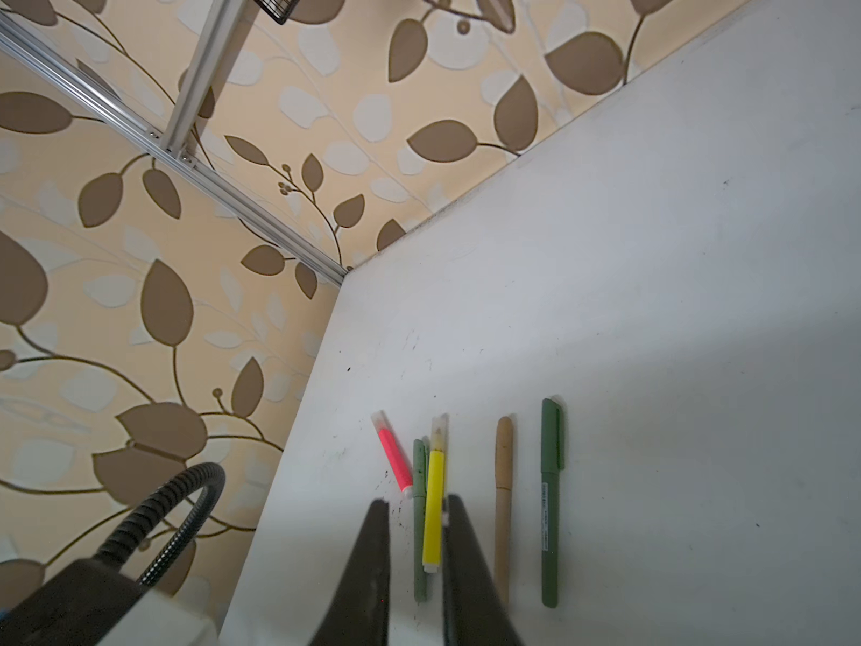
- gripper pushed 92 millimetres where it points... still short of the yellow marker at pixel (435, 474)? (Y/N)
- Y
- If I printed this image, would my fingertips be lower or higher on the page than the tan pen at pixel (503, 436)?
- Lower
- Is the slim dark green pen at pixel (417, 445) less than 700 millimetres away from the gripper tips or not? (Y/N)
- Y
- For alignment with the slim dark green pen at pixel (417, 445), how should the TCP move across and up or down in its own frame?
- Right by 7 millimetres / down by 218 millimetres
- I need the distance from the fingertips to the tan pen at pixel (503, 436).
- Approximately 257 millimetres
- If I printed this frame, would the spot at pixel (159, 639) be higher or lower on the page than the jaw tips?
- Lower
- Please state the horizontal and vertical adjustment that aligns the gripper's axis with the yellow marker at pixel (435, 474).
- Right by 25 millimetres / down by 212 millimetres
